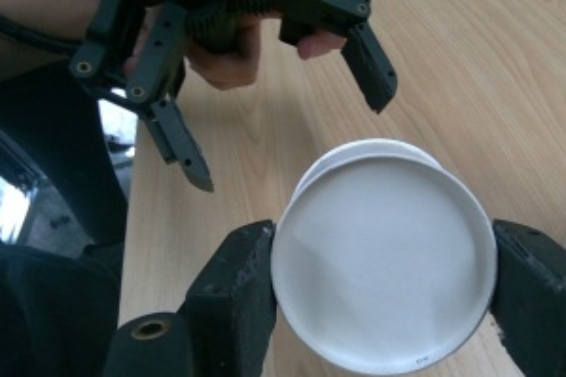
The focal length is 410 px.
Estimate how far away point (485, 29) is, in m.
0.372
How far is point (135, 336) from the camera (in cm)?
6.3
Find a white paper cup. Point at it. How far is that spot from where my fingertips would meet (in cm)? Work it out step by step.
Where the fingertips would meet: pixel (378, 250), depth ~ 11.2 cm
White paper cup: pixel (383, 252), depth ~ 9.0 cm
Ahead = object depth - fingertip depth = 9.0 - 11.2 = -2.2 cm
Right of the fingertips ~ -0.1 cm
Down from the fingertips ~ -0.1 cm
Total distance = sqrt(ahead**2 + right**2 + down**2) = sqrt((-2.2)**2 + (-0.1)**2 + (-0.1)**2) = 2.2 cm
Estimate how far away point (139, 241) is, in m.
0.276
